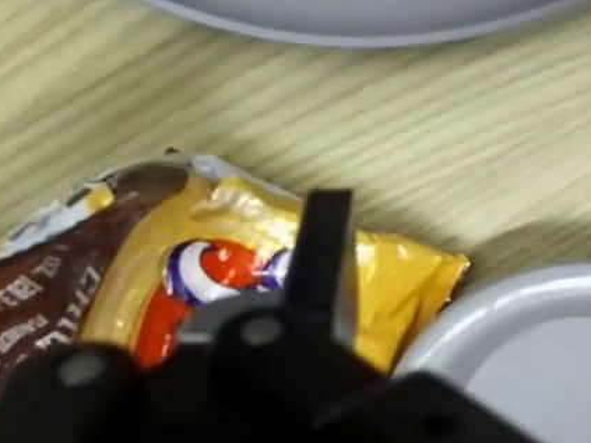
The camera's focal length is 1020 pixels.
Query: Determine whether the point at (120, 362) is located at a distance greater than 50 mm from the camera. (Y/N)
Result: Y
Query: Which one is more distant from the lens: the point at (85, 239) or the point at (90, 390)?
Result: point at (85, 239)
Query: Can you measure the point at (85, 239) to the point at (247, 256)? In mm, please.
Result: 38
